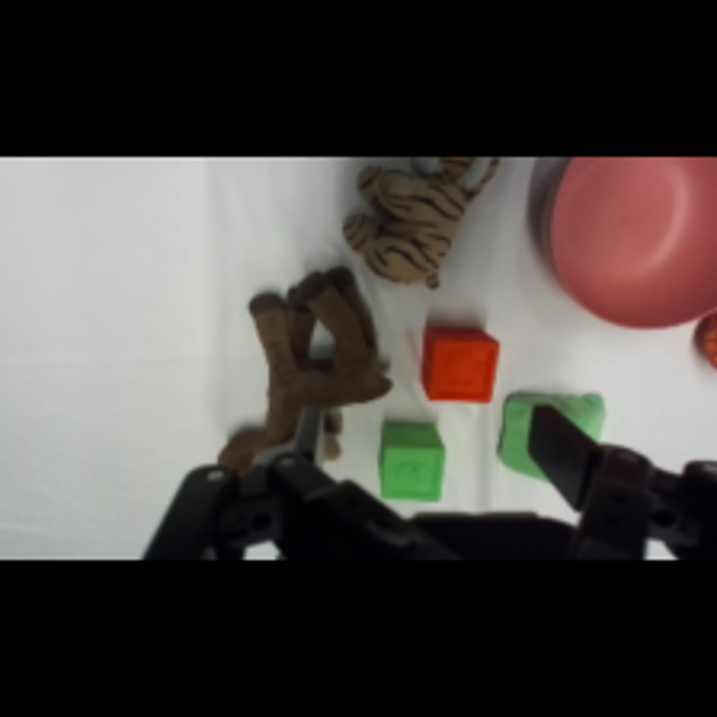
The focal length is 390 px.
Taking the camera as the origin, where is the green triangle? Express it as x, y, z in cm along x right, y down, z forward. [15.6, 7.0, 38.4]
